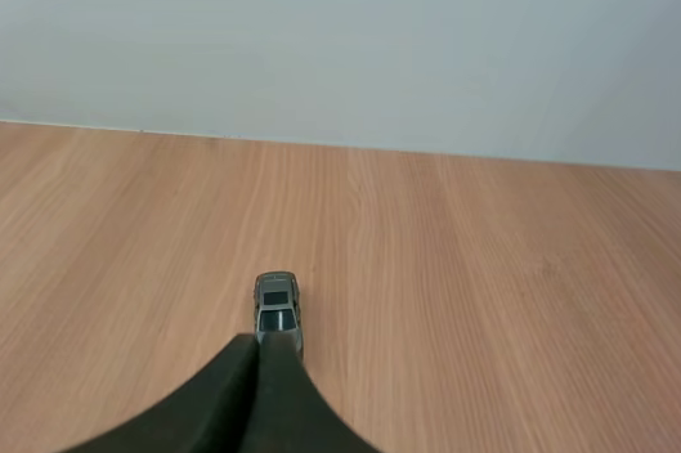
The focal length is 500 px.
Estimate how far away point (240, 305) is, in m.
0.306
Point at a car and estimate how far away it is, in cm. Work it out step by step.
Pixel: (274, 290)
Opposite edges: (254, 315), (301, 314)
Size in the image = √((301 − 254)² + (315 − 314)²) = 47 px
Real size ≈ 2.6 cm
Depth = focal length × real size ÷ size in the image = 500 × 2.6 ÷ 47 = 27.7 cm
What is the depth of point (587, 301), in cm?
32.8
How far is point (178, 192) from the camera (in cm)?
40.3
